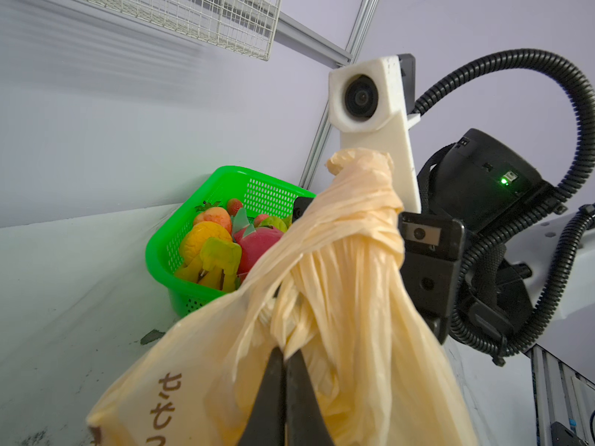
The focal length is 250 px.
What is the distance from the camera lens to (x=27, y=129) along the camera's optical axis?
340 mm

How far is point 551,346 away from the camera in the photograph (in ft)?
1.927

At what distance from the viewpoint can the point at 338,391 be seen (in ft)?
0.269

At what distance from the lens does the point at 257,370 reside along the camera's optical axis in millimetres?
84

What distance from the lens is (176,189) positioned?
0.562m

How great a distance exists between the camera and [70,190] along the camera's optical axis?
1.357 feet

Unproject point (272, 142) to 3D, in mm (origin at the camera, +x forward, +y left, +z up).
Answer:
(707, 72, 215)

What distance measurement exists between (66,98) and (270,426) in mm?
493

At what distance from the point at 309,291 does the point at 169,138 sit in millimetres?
515

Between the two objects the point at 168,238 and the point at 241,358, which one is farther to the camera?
the point at 168,238

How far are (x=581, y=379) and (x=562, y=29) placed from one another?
658 millimetres

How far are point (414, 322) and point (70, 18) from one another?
19.67 inches

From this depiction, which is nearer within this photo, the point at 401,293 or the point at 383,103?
the point at 401,293

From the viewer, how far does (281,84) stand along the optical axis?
24.62 inches

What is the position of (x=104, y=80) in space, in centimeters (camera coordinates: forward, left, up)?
(37.5, 29.9, 20.6)

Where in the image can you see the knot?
[362,194]

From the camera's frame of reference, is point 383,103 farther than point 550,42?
No

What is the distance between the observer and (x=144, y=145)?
1.526 feet
